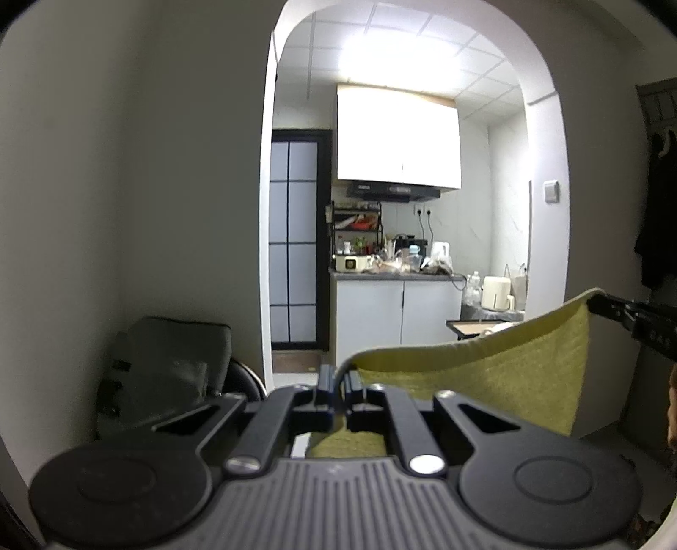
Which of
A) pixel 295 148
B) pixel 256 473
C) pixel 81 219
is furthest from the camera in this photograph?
pixel 295 148

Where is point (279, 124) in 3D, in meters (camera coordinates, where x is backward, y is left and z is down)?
(-2.373, 0.485, -1.505)

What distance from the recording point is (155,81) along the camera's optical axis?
0.701m

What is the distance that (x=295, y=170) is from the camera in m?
2.499

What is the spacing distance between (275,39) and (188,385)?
3.686ft

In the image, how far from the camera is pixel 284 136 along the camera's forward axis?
2.408 meters

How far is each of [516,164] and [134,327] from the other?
288.6 centimetres

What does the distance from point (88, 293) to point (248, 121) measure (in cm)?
66.8

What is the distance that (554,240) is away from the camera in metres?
1.066

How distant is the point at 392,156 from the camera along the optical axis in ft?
6.981

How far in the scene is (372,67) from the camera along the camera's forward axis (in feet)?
5.603

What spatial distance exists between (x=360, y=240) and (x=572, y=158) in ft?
5.889

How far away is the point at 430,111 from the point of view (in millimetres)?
2069

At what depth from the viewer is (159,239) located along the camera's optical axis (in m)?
0.822

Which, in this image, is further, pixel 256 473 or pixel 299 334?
pixel 299 334

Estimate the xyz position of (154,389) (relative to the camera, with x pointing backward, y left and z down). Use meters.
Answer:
(-0.661, 0.450, 0.226)

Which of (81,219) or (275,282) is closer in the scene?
(81,219)

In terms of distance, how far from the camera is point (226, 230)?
0.852 m

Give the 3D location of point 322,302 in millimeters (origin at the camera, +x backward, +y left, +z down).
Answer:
(-2701, 116, 29)

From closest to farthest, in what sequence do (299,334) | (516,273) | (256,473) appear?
(256,473)
(516,273)
(299,334)

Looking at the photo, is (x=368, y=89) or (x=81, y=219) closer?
(x=81, y=219)

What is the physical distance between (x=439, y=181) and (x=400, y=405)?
95.60 inches

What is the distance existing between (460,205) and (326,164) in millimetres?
1273
